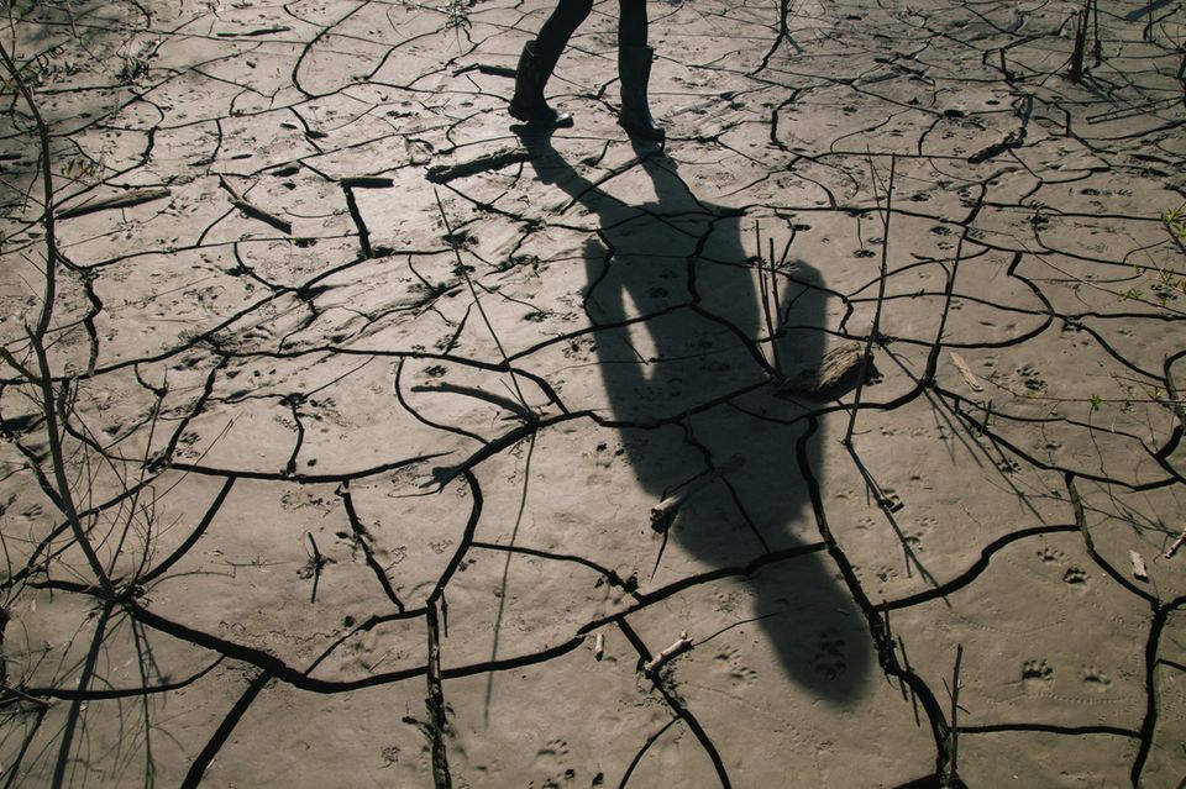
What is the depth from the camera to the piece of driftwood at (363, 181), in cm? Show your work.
Edges: (338, 182), (393, 182)
Actual size parallel to the image plane ≈ 23.4 cm
Size in pixels = 393 − 338 = 55 px
Focal length ≈ 830 px
Distance = focal length × actual size / size in pixels = 830 × 23.4 / 55 = 353.1 cm
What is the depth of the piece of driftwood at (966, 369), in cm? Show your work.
Edges: (951, 352), (980, 392)
Actual size parallel to the image plane ≈ 14.5 cm
Size in pixels = √((980 − 951)² + (392 − 352)²) = 49 px
Distance = focal length × actual size / size in pixels = 830 × 14.5 / 49 = 245.6 cm
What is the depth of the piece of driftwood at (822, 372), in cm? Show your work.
Edges: (781, 393), (864, 348)
Actual size parallel to the image plane ≈ 27.3 cm
Size in pixels = √((864 − 781)² + (393 − 348)²) = 94 px
Distance = focal length × actual size / size in pixels = 830 × 27.3 / 94 = 241.1 cm
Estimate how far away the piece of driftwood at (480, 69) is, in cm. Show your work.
Edges: (454, 69), (515, 71)
Actual size parallel to the image plane ≈ 33.1 cm
Size in pixels = √((515 − 454)² + (71 − 69)²) = 61 px
Distance = focal length × actual size / size in pixels = 830 × 33.1 / 61 = 450.4 cm
